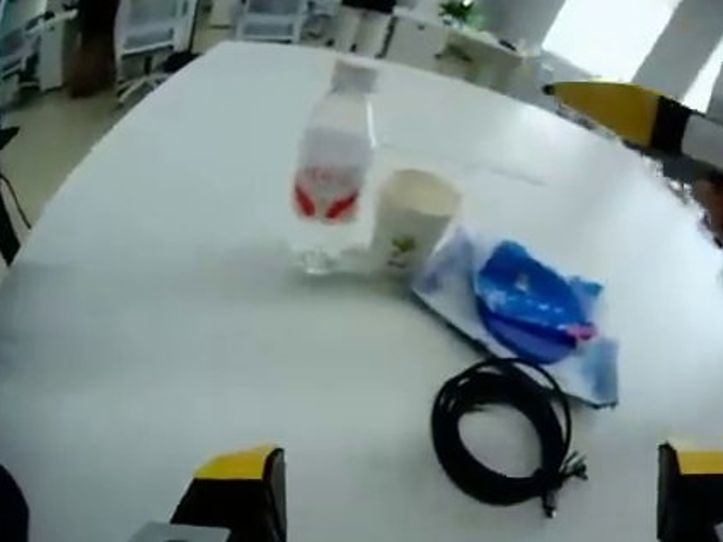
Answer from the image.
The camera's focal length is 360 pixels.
> Between the surface at <369, 537> and the surface at <468, 94>, what's the distance (m)? Digits only.
0.998
> What distance separates the surface at <403, 232> from the surface at <333, 5> (m)? Digits only.
3.025
> Quick check: how far is the surface at <526, 369> from the surface at <519, 466> (m)? Digits only.
0.087
